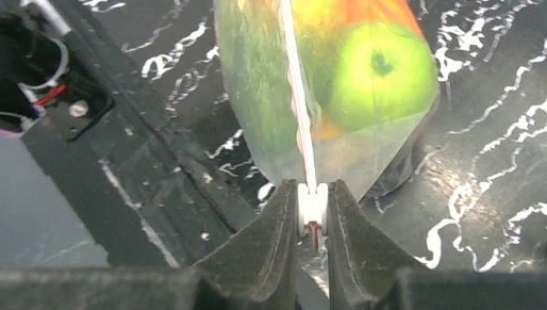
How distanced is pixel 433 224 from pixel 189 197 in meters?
0.25

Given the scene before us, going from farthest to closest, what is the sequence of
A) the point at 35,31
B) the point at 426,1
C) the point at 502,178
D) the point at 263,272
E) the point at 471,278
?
the point at 35,31, the point at 426,1, the point at 502,178, the point at 263,272, the point at 471,278

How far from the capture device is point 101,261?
503mm

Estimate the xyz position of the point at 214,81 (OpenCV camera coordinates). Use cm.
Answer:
(-6.4, -8.1, 51.2)

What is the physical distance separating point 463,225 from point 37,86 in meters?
0.48

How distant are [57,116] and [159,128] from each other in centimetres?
12.7

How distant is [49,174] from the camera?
54.5cm

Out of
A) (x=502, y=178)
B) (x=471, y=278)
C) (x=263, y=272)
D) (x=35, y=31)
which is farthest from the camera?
(x=35, y=31)

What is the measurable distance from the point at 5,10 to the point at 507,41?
1.587 feet

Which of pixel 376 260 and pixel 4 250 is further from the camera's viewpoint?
pixel 4 250

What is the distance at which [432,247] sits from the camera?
16.24 inches

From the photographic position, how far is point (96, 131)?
1.783 feet

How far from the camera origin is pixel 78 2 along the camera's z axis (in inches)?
23.36

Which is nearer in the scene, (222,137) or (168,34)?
(222,137)

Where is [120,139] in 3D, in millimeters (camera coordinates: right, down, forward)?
(-169, -19, 532)

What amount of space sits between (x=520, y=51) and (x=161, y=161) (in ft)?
1.27

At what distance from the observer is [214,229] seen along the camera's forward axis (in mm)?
478

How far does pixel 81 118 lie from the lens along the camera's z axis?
0.55 m

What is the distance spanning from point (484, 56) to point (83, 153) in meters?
0.44

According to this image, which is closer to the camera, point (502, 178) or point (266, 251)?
point (266, 251)

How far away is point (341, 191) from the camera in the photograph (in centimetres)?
12.9

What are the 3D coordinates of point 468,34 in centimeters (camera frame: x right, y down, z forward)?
(19.7, -12.1, 44.2)

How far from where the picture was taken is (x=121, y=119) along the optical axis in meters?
0.54
